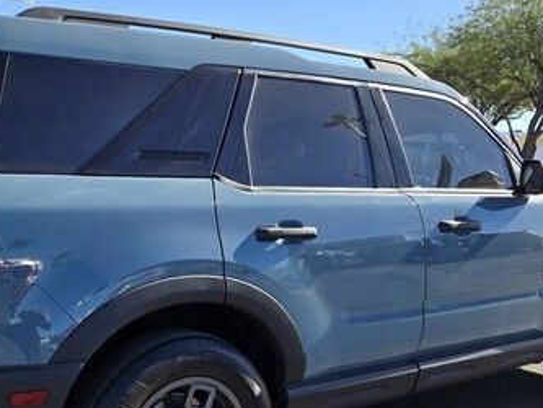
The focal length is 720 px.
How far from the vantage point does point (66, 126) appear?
257cm

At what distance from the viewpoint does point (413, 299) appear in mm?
3364

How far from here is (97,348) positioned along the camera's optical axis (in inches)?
95.8

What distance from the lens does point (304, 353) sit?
9.75 feet

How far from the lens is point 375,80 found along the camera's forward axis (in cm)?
357

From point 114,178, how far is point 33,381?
2.51 feet

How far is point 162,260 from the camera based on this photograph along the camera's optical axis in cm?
257

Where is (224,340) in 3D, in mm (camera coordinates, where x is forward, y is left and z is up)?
(2901, 194, -556)

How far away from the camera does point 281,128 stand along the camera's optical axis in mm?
3136

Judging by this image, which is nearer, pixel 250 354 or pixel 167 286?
pixel 167 286

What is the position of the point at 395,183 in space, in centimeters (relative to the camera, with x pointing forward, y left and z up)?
(346, -58, 9)

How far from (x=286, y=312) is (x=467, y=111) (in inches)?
69.9

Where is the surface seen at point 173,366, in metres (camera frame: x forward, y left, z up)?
(2.58, 0.36, -0.59)

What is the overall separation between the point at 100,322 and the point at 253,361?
0.86 meters

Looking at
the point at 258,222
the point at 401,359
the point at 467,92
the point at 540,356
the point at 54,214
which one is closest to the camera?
the point at 54,214

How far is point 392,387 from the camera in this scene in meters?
3.32

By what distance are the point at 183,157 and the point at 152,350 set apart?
748mm

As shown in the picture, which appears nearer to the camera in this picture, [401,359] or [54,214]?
[54,214]

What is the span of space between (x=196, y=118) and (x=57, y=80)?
0.56m

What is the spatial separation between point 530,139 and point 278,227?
3002cm

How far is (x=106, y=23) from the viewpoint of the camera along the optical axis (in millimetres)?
3000

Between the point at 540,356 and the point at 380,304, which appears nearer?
the point at 380,304

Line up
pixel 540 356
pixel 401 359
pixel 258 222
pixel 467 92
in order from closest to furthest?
pixel 258 222 < pixel 401 359 < pixel 540 356 < pixel 467 92
